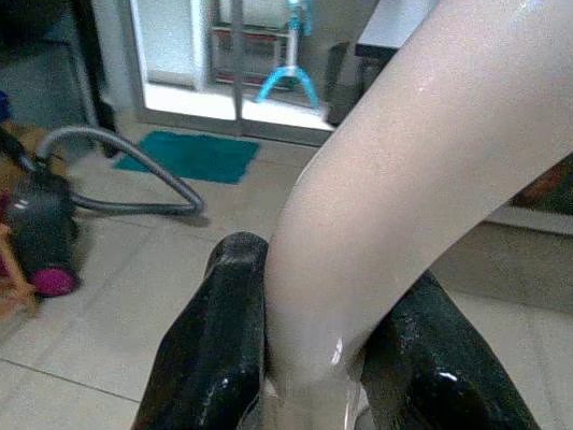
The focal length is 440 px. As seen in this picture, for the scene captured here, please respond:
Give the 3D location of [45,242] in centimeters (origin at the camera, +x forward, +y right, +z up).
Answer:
(96.1, -54.4, -6.2)

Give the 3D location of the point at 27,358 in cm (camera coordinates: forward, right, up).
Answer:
(90.1, -55.2, -30.5)

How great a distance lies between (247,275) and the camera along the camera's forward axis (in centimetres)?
6.8

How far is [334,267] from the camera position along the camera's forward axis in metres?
0.061

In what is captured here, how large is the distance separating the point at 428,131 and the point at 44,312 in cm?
113.0

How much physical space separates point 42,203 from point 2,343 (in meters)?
0.318

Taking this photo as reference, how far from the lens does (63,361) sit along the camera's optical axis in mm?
896

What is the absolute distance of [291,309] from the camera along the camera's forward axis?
0.219ft

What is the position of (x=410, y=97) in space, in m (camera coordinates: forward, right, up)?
(0.056, 0.016, 0.015)

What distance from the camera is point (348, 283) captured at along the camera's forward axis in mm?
62

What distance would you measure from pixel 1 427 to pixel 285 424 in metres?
0.956

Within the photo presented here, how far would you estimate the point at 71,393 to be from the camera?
2.772ft

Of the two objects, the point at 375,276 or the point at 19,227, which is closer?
the point at 375,276

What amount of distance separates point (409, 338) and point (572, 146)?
0.113ft

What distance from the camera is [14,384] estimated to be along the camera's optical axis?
0.856 m

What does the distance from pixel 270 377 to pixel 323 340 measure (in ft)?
0.051

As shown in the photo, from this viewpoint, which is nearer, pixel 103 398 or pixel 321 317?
pixel 321 317

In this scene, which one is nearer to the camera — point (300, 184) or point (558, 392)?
point (300, 184)

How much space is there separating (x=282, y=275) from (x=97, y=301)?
107.6cm

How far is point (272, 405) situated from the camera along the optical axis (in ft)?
0.275

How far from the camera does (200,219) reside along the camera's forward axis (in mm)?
1277
